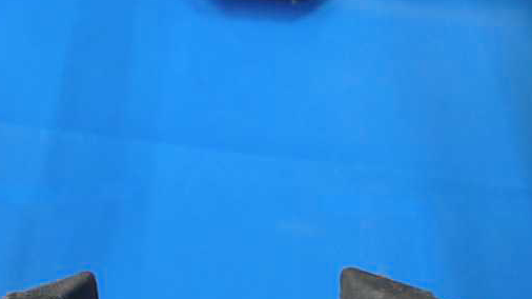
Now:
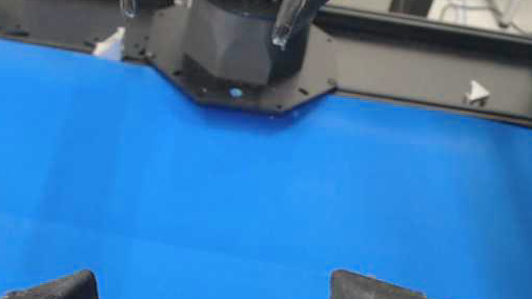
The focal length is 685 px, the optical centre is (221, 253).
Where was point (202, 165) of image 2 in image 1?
[221, 60]
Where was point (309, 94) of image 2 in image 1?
out of view
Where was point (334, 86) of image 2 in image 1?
out of view
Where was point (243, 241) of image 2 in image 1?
[269, 141]
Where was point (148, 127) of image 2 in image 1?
[162, 22]
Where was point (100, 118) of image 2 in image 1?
[110, 14]
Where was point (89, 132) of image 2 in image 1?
[100, 30]
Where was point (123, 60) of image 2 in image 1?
out of view
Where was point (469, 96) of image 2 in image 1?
out of view
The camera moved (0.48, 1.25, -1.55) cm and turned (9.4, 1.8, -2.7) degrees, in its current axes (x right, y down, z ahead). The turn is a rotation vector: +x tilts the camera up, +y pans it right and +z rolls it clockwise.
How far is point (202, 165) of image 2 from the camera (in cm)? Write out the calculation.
Match in image 1: (221, 60)
Lens distortion: small
Corrected for the turn = (221, 60) rotated by (-9.4, -1.8, 2.7) degrees = (206, 177)
Shift in y = 177 - 165 = 12 px
Pixels from centre = 177 - 253 = -76 px
Depth = (focal length * move down - pixels from centre * move ahead) / shift = (685 * 1.25 - (-76) * (-1.55)) / 12 = (856.25 - 117.8) / 12 = 738.45 / 12 = 61.5 cm
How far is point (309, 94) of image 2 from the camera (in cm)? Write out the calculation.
Match in image 1: out of view, so can't triangulate
Depth ≈ 66.8 cm
